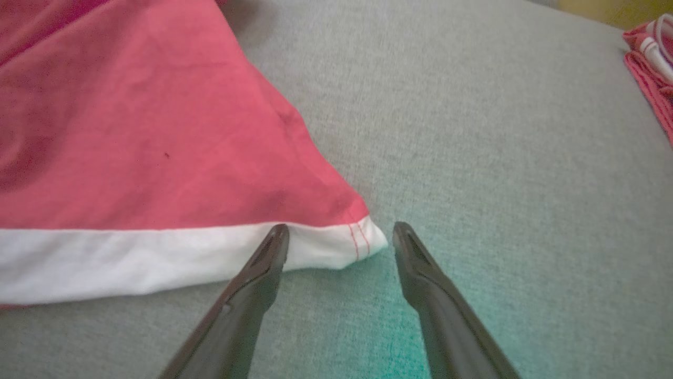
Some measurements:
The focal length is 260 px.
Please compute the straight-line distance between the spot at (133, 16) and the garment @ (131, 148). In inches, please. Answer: Around 2.7 inches, point to point.
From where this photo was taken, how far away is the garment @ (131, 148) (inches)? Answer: Roughly 4.6 inches.
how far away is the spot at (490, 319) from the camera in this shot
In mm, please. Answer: Around 112 millimetres.
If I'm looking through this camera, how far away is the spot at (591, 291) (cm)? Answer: Around 11.8 centimetres.
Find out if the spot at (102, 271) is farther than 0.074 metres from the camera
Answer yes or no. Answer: Yes
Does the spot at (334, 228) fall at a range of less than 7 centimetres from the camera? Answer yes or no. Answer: No
